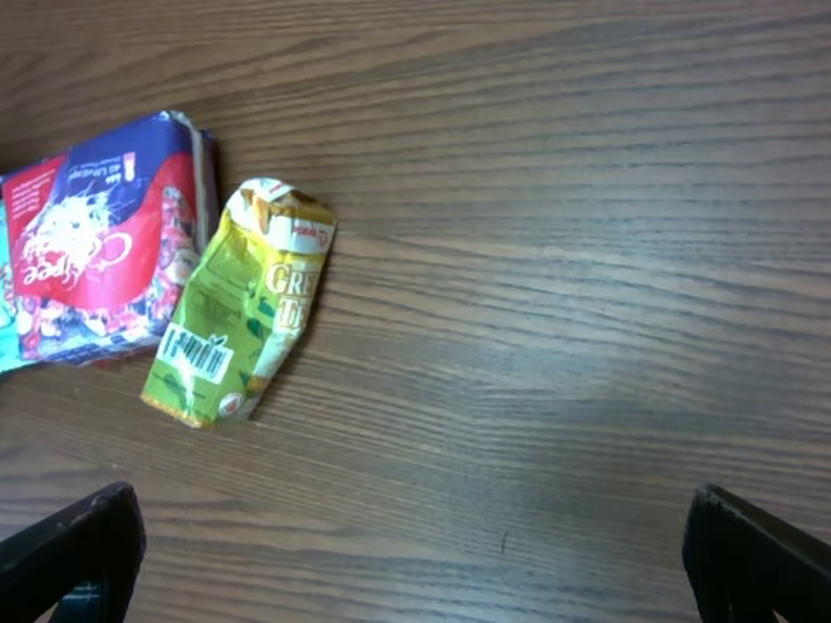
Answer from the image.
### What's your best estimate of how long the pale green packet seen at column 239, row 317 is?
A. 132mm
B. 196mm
A. 132mm

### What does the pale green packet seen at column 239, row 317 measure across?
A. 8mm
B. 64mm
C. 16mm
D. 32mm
B. 64mm

